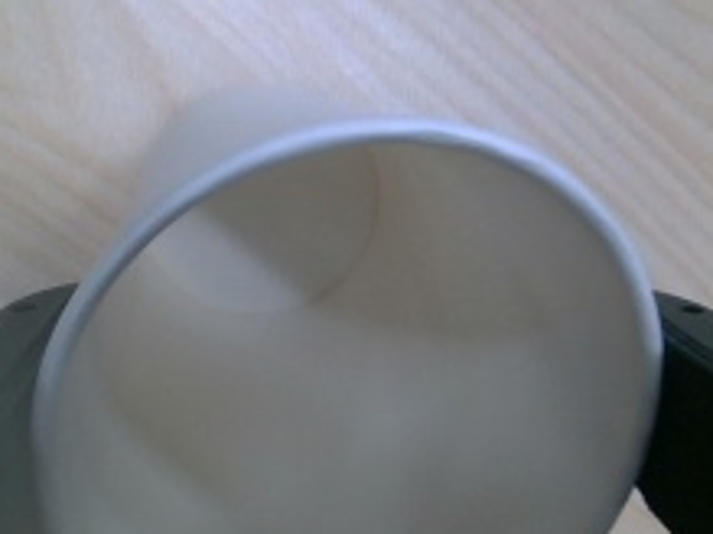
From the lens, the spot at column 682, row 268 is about 19.9cm away.
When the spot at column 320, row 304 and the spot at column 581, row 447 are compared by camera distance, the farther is the spot at column 320, row 304.
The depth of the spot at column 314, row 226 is 16.5cm.
